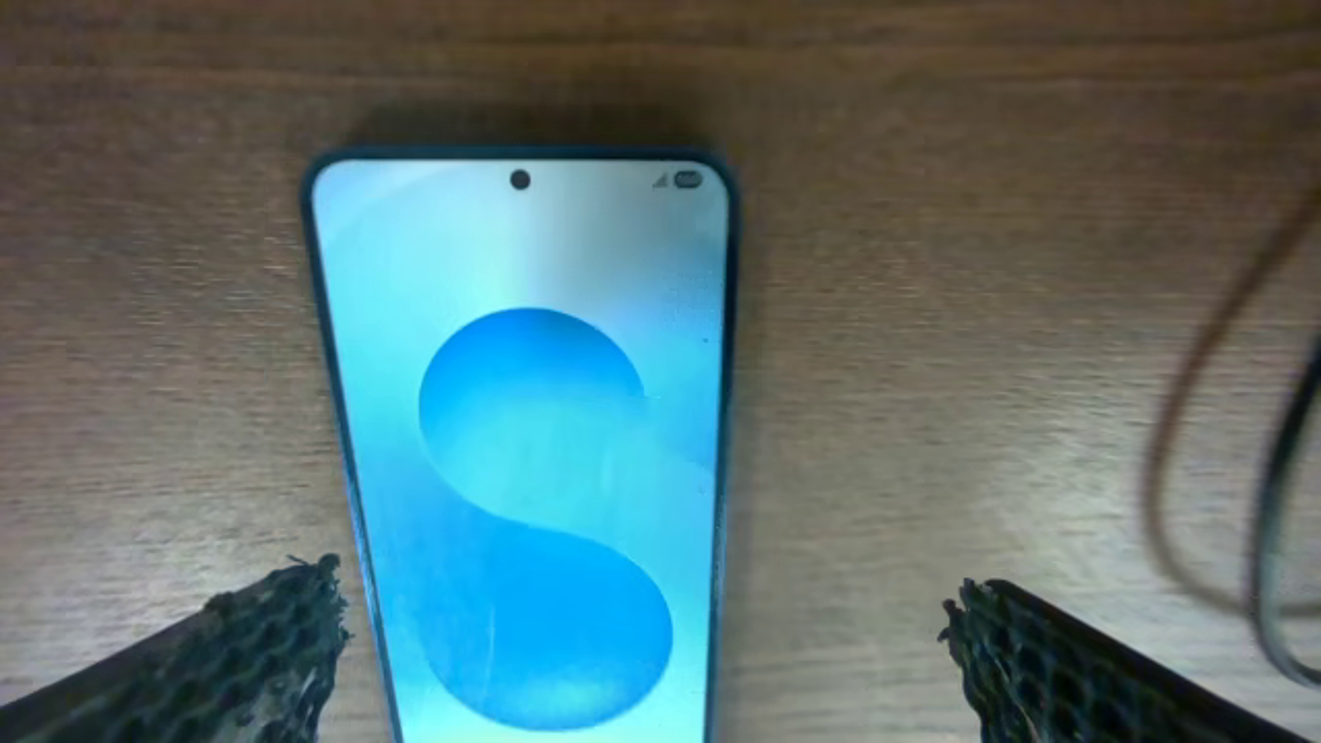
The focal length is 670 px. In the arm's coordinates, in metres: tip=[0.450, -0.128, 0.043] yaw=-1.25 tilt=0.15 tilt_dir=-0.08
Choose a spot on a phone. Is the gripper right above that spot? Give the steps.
Phone: pixel (525, 267)
Spot straight below the gripper: (644, 470)
Gap right in the picture ≈ -0.022 m
Gap up in the picture ≈ 0.041 m
Picture right, in the arm's axes = (cos(yaw), sin(yaw)) = (cos(-1.25), sin(-1.25)) = (0.315, -0.949)
Picture up, in the arm's axes = (-sin(yaw), cos(yaw)) = (0.949, 0.315)
Move = gap right × picture right + gap up × picture up = -0.022 × (0.315, -0.949) + 0.041 × (0.949, 0.315) = (0.032, 0.034) m
Goal = tip + move = (0.450, -0.128) + (0.032, 0.034) = (0.482, -0.094) m
Distance to move = √(0.032² + 0.034²) = 0.047 m
Lined up (within 0.02 m)? 0.047 ≥ 0.02, so no
